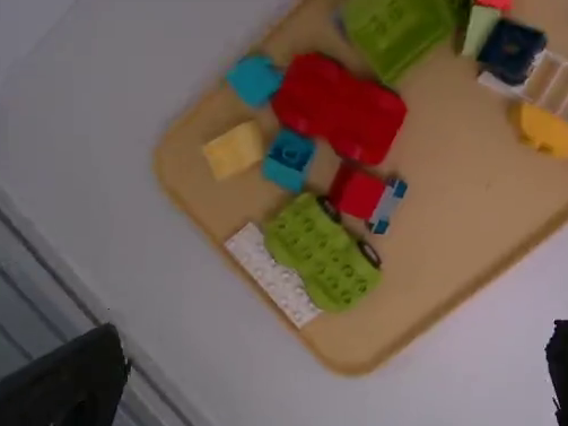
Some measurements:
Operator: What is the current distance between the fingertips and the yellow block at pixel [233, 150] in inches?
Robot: About 10.9 inches.
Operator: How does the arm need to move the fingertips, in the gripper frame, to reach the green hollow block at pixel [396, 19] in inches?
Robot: 1.7 inches to the right, then 1.6 inches up, then 10.7 inches forward.
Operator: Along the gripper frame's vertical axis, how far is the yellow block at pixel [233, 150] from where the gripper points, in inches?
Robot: 2.2 inches down.
